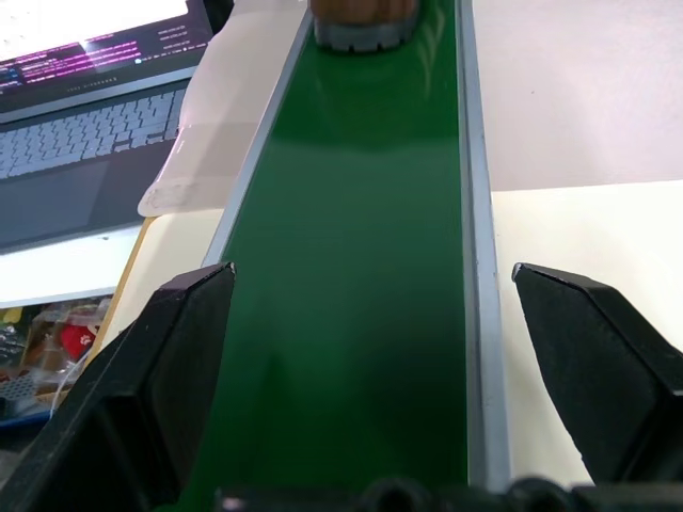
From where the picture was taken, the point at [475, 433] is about 3.7 in away.
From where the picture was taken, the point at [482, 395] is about 3.9 in away.
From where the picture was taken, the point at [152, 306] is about 2.9 in away.
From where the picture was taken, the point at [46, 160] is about 16.7 in away.
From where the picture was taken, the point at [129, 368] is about 2.4 in away.
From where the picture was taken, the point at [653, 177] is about 7.9 in away.
